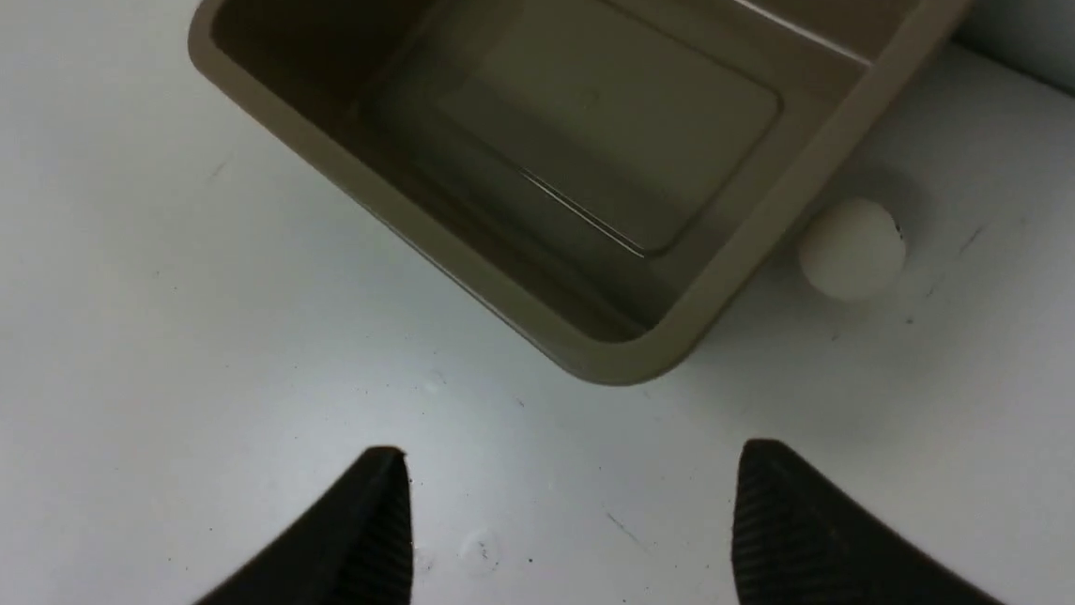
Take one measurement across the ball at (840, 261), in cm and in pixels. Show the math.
True size ≈ 4.1 cm
Opposite edges: (811, 286), (893, 217)
Size in pixels = √((893 − 811)² + (286 − 217)²) = 107 px
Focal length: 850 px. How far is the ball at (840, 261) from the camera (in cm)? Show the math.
Depth = focal length × true size / size in pixels = 850 × 4.1 / 107 = 32.6 cm
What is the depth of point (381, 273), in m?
0.447
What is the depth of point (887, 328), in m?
0.355
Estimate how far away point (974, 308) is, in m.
0.348
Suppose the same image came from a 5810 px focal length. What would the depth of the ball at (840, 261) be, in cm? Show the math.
Depth = focal length × true size / size in pixels = 5810 × 4.1 / 107 = 222.6 cm
